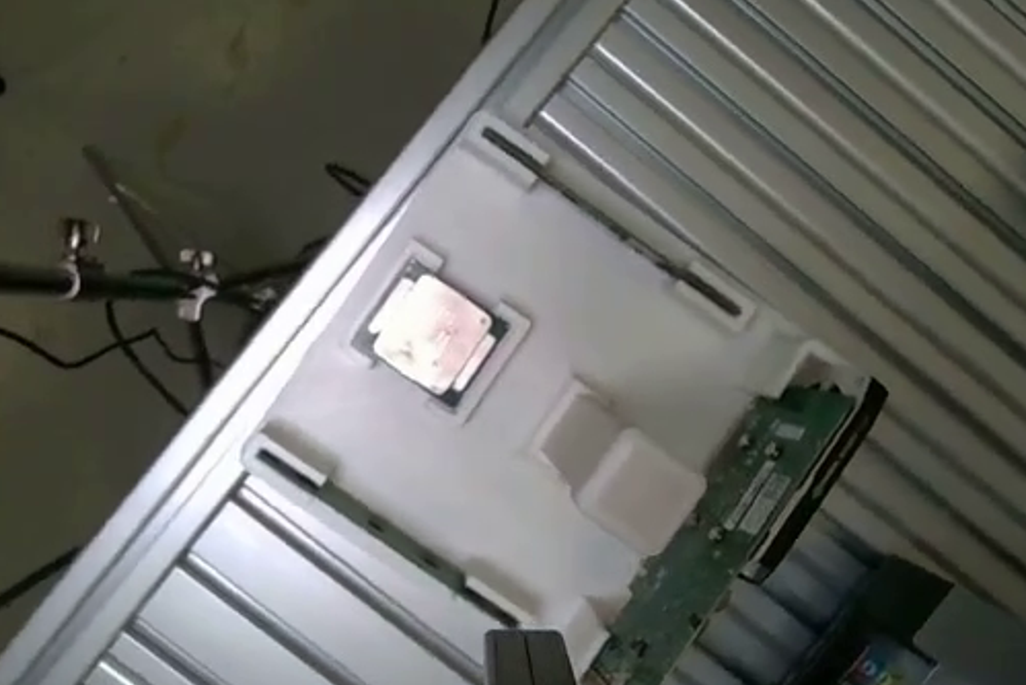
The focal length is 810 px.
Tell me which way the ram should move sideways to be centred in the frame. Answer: Left.
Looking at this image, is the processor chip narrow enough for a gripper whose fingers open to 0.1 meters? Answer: Yep.
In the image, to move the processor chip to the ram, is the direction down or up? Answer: Down.
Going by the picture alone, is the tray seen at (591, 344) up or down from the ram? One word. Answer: Up.
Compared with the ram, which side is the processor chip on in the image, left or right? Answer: Left.
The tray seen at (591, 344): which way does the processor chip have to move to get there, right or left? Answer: Right.
